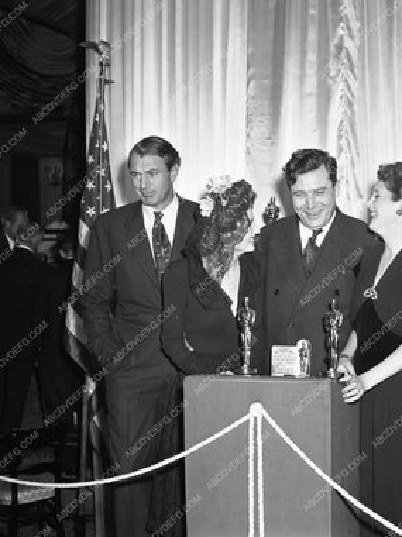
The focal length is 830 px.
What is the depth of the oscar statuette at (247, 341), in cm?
301.6
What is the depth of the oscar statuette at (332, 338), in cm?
294.1
